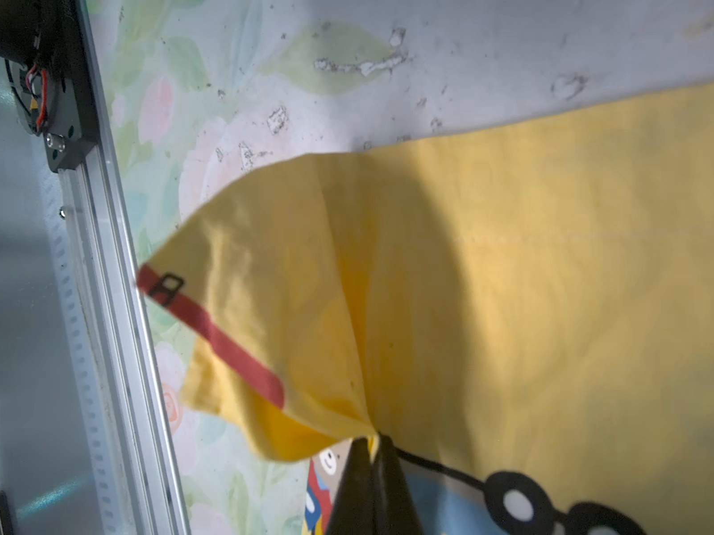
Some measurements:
depth of pixel (x=69, y=310): 27.5 cm
depth of pixel (x=686, y=69): 7.1 cm
depth of pixel (x=291, y=504): 14.6 cm
depth of pixel (x=471, y=79): 9.5 cm
depth of pixel (x=561, y=194): 8.1 cm
depth of pixel (x=562, y=224): 8.0 cm
